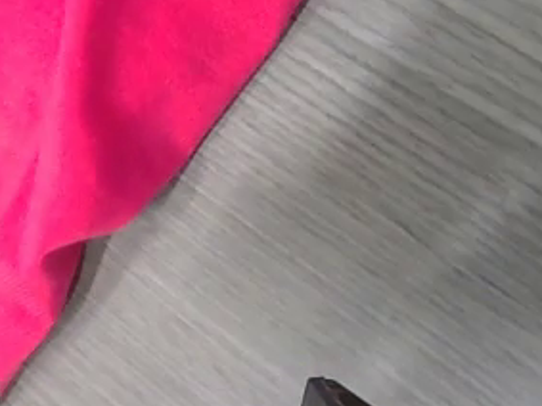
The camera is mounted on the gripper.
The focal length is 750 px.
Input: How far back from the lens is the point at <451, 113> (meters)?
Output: The depth is 0.17 meters.
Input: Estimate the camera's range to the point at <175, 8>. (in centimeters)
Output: Close to 18 centimeters.
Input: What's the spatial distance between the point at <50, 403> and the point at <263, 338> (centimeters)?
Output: Best guess: 9 centimeters.
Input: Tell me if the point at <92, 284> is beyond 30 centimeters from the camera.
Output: no
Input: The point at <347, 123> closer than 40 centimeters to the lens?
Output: yes
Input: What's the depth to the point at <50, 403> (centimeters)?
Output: 24 centimeters from the camera.
